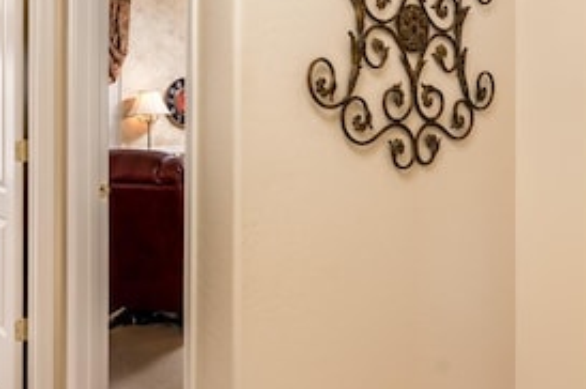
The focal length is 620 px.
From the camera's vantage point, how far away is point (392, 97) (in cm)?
195

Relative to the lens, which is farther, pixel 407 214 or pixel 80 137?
pixel 80 137

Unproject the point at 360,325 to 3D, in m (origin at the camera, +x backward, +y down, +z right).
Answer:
(-1.92, 0.40, 0.21)

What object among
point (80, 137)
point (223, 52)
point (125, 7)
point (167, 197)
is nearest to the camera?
point (223, 52)

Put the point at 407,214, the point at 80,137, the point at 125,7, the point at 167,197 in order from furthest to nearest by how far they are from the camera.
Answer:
the point at 125,7 > the point at 167,197 > the point at 80,137 > the point at 407,214

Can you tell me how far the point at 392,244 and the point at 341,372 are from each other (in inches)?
16.8

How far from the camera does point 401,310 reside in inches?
80.4

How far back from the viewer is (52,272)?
102 inches

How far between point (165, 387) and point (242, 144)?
1734 millimetres

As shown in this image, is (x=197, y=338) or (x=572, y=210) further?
(x=572, y=210)

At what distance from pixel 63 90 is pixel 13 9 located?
410mm

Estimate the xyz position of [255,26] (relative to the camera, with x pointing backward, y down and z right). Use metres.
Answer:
(-1.63, -0.44, -0.09)

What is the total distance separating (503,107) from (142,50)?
201 inches

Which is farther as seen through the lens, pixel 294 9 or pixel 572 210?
pixel 572 210

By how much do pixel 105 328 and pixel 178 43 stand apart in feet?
15.8

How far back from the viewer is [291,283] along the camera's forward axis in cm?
175

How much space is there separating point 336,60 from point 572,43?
1019 mm

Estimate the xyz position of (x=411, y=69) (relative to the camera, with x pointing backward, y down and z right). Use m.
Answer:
(-2.01, -0.41, 0.39)

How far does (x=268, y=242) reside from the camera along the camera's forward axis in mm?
1695

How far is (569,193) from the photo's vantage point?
7.49ft

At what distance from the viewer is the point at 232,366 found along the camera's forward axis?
1661mm

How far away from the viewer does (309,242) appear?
70.3 inches

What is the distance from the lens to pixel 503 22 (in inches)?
92.3
